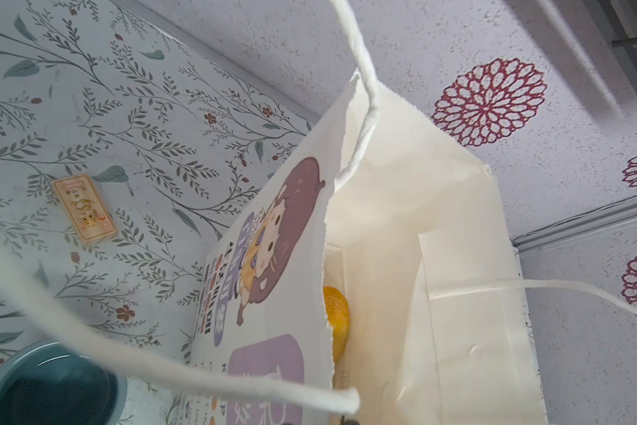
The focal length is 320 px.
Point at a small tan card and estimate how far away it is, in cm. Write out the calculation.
Position in the image: (76, 190)
Endpoints: (69, 177), (101, 239)
Size in pixels = √((101 − 69)² + (239 − 177)²) = 70 px
Real size ≈ 6.1 cm
Depth = focal length × real size / size in pixels = 320 × 6.1 / 70 = 27.9 cm
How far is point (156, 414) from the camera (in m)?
0.29
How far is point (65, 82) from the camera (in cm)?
32.5
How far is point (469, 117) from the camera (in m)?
0.55
